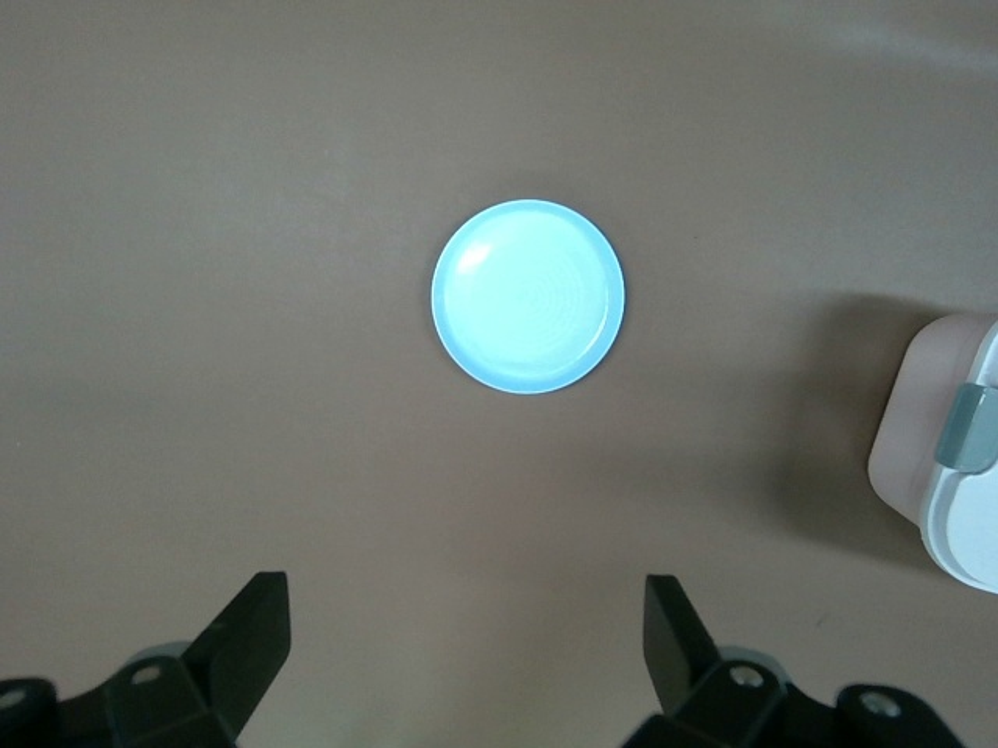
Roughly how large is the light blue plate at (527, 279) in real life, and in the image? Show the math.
Real size ≈ 18.7 cm
Opposite edges: (528, 200), (528, 393)
Size in the image = 393 − 200 = 193 px
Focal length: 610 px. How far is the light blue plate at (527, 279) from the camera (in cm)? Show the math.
Depth = focal length × real size ÷ size in the image = 610 × 18.7 ÷ 193 = 59.1 cm
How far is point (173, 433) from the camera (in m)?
0.638
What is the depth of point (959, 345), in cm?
49.6
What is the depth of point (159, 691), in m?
0.100
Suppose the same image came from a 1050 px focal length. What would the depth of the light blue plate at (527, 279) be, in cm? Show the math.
Depth = focal length × real size ÷ size in the image = 1050 × 18.7 ÷ 193 = 101.7 cm
